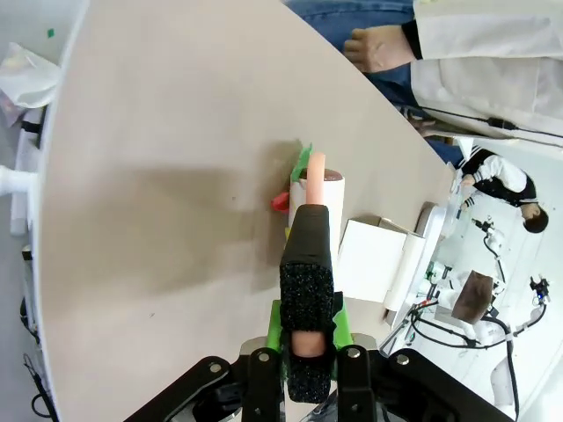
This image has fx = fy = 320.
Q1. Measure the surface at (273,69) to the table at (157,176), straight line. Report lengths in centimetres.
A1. About 11.2 centimetres.

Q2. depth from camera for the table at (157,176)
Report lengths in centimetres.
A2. I'd estimate 17.1 centimetres.

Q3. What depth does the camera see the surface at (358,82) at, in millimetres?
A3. The depth is 308 millimetres.

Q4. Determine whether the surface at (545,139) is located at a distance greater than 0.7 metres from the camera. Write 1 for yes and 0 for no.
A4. 0

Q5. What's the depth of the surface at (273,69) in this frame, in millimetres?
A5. Its depth is about 211 millimetres.

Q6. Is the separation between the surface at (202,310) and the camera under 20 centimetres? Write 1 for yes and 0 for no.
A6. 0

